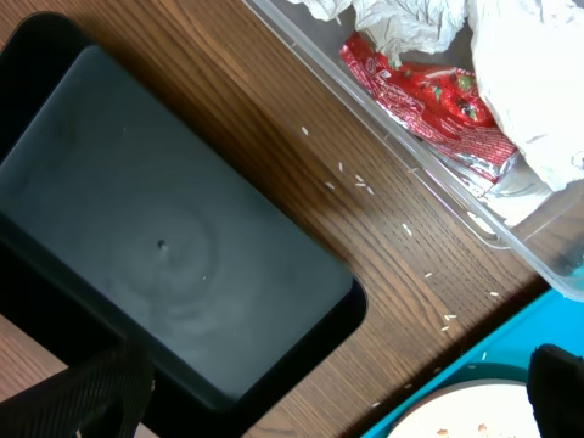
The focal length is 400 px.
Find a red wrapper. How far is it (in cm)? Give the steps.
Location: (426, 95)
Edge pixels: (350, 38), (514, 154)
Size in the image = √((514 − 350)² + (154 − 38)²) = 201 px
Physical size ≈ 12.0 cm
Distance = focal length × physical size / size in the image = 400 × 12.0 / 201 = 23.9 cm
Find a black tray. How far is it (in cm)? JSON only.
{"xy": [77, 330], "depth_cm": 29.9}
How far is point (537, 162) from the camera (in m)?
0.226
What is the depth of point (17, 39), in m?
0.241
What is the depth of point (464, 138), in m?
0.241
